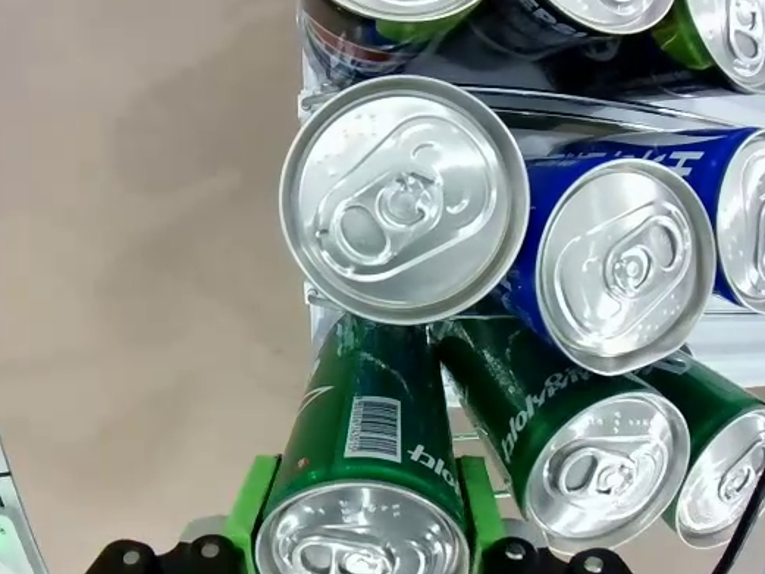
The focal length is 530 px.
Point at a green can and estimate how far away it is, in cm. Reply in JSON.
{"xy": [366, 485], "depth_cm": 10.1}
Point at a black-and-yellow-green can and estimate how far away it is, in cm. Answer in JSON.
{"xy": [386, 9], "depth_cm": 10.7}
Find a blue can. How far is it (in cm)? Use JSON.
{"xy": [615, 257], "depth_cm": 11.0}
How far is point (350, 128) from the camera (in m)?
0.100
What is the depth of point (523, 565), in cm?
9.7
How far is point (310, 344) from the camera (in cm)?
26.2
